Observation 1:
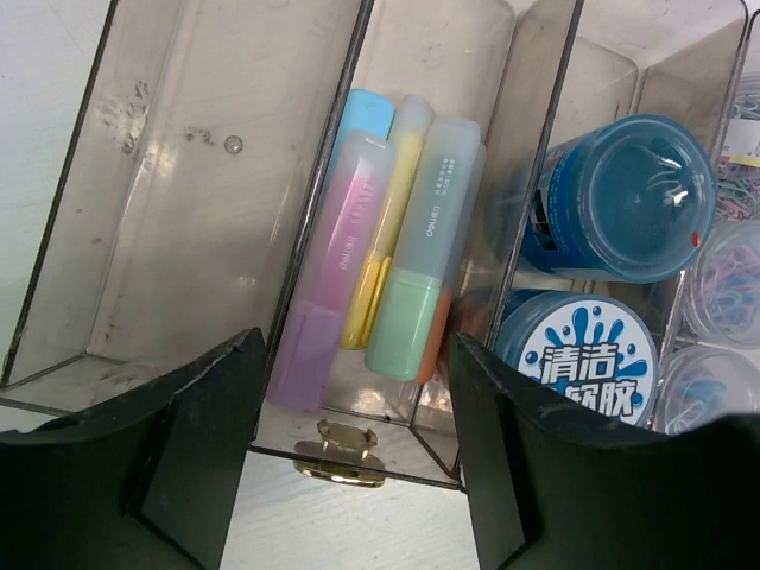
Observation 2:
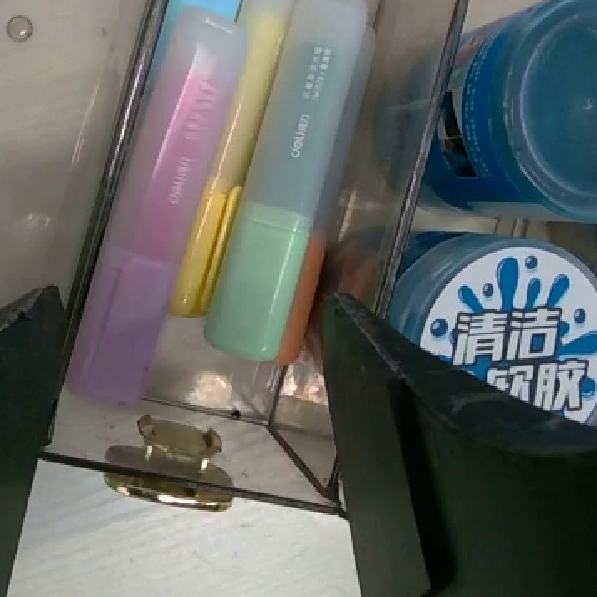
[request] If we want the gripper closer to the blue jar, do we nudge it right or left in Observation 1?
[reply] Right.
